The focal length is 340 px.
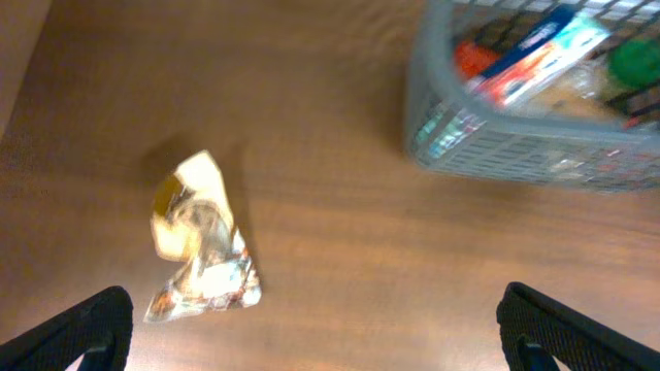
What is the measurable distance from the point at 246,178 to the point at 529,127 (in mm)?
390

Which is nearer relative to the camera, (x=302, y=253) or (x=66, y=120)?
(x=302, y=253)

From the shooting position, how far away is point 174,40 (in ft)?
1.893

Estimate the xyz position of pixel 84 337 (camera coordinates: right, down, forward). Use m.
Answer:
(-0.057, 0.035, 0.076)

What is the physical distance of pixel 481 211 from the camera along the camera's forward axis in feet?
1.719

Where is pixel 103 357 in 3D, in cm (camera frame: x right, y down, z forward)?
(-5.9, 4.4, 8.6)

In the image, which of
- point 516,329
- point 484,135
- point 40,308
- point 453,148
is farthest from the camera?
point 40,308

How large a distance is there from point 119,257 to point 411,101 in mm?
479

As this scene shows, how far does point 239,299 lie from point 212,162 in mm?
209

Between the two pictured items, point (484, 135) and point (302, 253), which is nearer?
point (484, 135)

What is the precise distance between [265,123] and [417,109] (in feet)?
0.820

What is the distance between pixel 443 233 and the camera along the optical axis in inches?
20.22

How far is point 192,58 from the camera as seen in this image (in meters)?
0.570

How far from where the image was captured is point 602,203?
1.757ft

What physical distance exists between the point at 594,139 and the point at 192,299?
0.471m

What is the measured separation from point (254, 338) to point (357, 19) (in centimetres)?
55.5

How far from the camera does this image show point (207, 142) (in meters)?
0.534

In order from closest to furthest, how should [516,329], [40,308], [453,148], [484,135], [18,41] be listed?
[516,329] → [484,135] → [453,148] → [40,308] → [18,41]

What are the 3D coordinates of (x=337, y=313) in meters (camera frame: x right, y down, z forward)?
(0.009, 0.183, 0.479)

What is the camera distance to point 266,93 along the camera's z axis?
1.834 feet

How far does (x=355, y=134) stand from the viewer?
1.796ft

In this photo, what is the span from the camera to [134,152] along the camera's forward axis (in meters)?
0.525

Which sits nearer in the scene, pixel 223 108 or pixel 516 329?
pixel 516 329
